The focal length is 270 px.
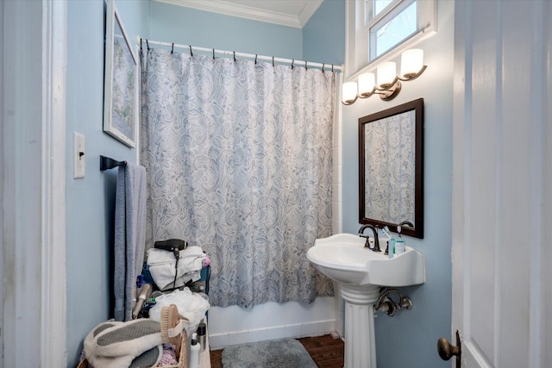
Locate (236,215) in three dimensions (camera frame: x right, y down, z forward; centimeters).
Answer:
(-29, 23, 202)

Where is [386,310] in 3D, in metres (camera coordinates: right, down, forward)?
(0.64, 0.73, 1.57)

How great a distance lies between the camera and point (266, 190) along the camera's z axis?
6.79ft

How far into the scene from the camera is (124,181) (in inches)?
41.4

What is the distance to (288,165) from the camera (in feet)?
6.92

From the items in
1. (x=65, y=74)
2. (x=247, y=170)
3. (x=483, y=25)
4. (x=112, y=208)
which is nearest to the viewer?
(x=483, y=25)

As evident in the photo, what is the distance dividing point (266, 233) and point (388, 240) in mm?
884

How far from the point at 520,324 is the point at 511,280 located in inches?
2.6

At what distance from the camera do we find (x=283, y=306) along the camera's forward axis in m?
2.17

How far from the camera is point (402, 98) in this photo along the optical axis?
5.10ft

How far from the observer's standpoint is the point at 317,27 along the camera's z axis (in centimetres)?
248

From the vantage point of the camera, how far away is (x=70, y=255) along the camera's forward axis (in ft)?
2.29

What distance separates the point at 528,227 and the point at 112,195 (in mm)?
1281

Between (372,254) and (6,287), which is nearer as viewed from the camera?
(6,287)

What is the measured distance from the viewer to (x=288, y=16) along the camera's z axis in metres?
2.74

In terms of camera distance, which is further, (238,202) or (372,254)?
(238,202)

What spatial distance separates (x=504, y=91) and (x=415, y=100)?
3.53ft

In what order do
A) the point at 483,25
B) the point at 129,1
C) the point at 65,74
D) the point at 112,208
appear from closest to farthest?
the point at 483,25, the point at 65,74, the point at 112,208, the point at 129,1

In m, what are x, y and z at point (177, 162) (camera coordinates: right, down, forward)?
(-0.69, -0.15, 1.90)

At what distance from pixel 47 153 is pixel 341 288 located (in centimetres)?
148

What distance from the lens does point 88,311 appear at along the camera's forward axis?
0.82m

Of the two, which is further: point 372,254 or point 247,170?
point 247,170

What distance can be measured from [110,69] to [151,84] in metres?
0.90
